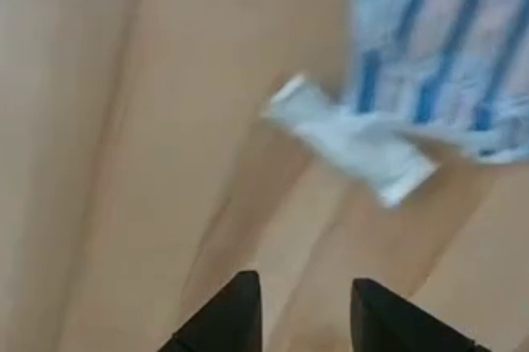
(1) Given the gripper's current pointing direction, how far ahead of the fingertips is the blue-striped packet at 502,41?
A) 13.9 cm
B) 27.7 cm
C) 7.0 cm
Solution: C
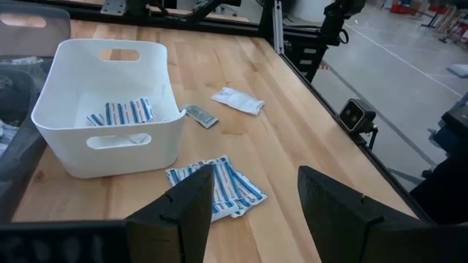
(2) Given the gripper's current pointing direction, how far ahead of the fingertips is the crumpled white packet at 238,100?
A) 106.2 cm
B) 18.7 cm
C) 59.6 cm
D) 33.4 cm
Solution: D
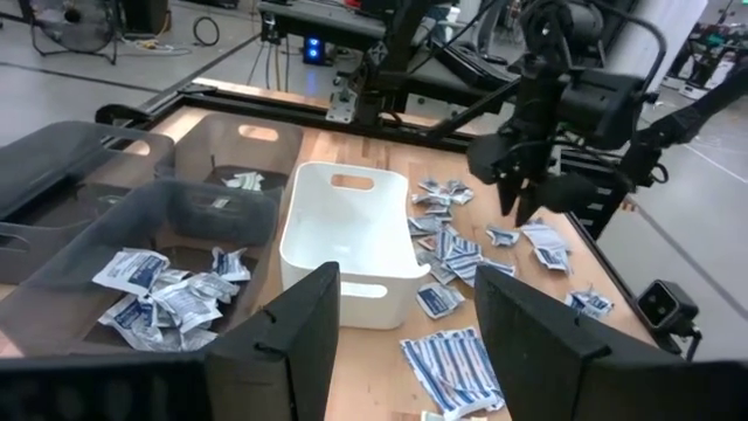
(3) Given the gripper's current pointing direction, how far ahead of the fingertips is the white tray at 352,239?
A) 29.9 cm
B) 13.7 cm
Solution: A
